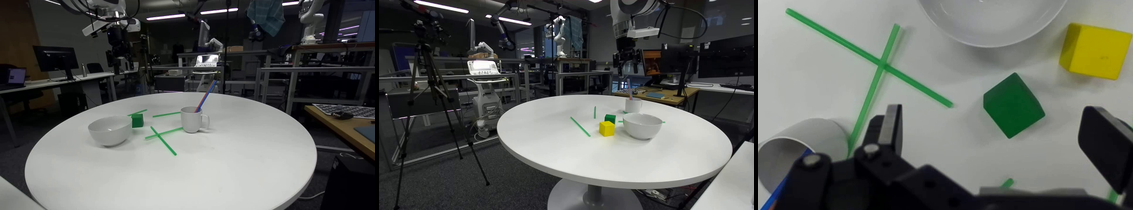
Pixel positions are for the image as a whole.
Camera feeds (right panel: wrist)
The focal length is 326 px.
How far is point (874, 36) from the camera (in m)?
0.421
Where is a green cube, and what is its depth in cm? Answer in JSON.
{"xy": [1012, 105], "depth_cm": 36.2}
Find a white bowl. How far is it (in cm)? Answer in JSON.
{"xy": [954, 29], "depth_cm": 34.1}
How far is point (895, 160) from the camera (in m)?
0.109
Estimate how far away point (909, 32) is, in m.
0.411
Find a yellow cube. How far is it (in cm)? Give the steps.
Position in the image: (1099, 52)
Edge pixels: (1090, 75), (1100, 28)
Apparent span = sqrt((1100 - 1090)^2 + (75 - 28)^2) = 48 px
True span: about 5.0 cm
Distance from the camera = focal length * true span / apparent span = 326 * 5.0 / 48 = 34.0 cm
